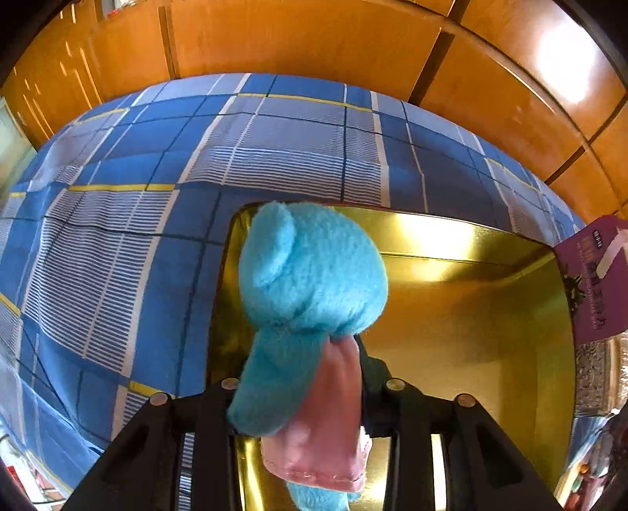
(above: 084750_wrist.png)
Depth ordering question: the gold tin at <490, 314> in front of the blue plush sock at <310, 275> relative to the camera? no
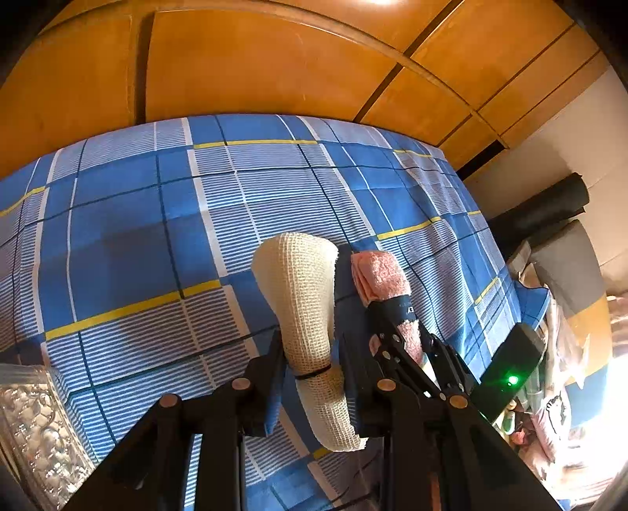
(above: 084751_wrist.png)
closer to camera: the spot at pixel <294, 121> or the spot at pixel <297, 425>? the spot at pixel <297, 425>
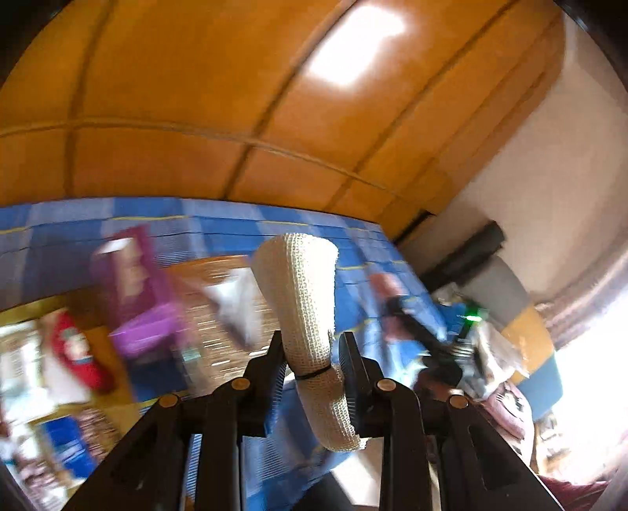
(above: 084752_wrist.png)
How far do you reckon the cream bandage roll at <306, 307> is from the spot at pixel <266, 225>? 47.0 centimetres
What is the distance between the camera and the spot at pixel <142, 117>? 25.8 centimetres
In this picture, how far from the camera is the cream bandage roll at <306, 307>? 10.6 centimetres
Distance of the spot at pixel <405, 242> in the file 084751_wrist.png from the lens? 30.0 centimetres
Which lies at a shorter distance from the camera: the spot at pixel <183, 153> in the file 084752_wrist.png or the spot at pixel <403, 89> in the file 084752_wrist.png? the spot at pixel <183, 153> in the file 084752_wrist.png
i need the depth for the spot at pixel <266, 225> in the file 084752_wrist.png 54.7 centimetres
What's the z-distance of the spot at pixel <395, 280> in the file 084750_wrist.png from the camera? 16.3 centimetres
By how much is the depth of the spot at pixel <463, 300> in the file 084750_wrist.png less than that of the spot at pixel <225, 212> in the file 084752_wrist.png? 32.6 centimetres
